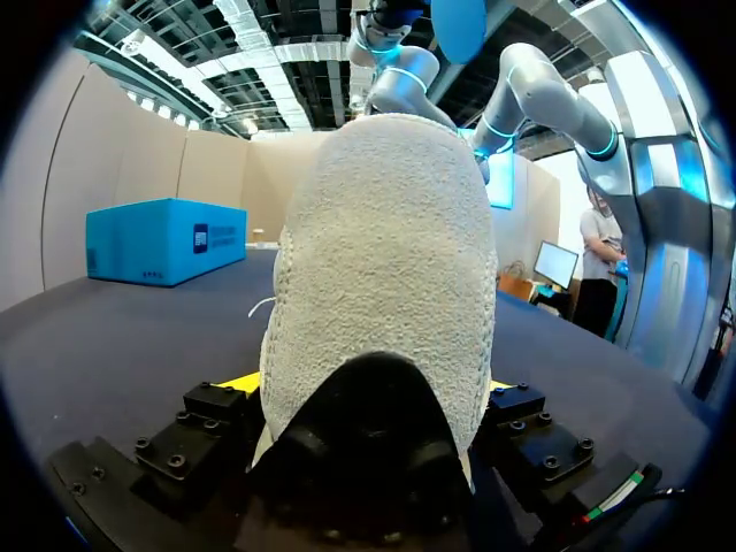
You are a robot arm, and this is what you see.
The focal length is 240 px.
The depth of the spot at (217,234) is 45 cm.
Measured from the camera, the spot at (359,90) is 401 cm away.
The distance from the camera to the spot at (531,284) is 152 cm.
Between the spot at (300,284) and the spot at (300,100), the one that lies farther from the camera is the spot at (300,100).
